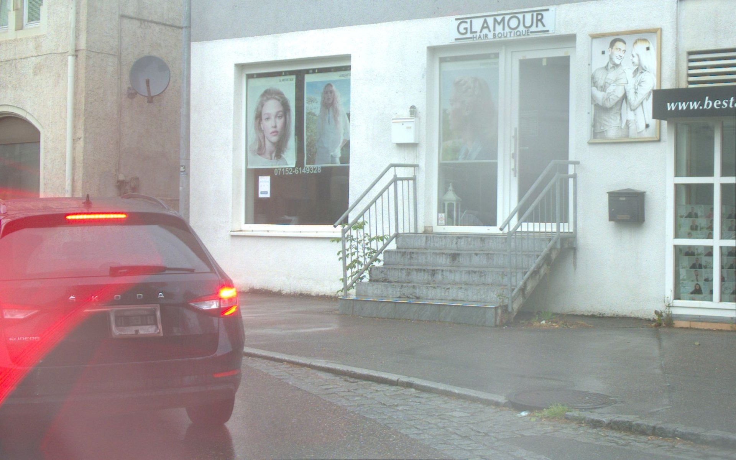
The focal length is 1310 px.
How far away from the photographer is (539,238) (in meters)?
15.3

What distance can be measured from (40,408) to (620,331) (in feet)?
27.5

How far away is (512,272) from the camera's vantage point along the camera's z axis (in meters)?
14.8

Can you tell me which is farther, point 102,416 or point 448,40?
point 448,40

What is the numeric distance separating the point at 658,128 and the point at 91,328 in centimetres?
906

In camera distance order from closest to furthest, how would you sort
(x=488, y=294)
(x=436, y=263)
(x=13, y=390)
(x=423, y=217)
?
(x=13, y=390) < (x=488, y=294) < (x=436, y=263) < (x=423, y=217)

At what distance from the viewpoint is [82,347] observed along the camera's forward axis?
7.22 metres

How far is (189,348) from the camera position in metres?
7.49

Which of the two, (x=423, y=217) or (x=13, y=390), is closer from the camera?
(x=13, y=390)

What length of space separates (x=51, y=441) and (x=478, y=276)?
840cm

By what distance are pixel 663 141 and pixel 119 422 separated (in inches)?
357

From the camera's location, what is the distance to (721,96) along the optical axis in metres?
14.7

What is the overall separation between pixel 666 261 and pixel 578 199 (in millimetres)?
1345

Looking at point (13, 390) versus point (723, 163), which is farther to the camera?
point (723, 163)

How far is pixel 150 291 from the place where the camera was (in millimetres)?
7347

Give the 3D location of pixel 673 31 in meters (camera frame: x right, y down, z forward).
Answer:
(3.44, -2.15, 14.66)

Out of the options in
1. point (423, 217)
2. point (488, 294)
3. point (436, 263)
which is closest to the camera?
point (488, 294)

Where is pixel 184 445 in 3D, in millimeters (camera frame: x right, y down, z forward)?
(-1010, 1218, 7328)

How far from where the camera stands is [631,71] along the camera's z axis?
15.0 meters

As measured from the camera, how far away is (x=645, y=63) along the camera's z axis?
14891mm

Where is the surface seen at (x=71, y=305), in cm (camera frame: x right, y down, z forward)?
(-161, 44, 722)

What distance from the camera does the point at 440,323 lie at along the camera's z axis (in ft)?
47.3

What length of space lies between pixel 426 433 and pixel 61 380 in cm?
243
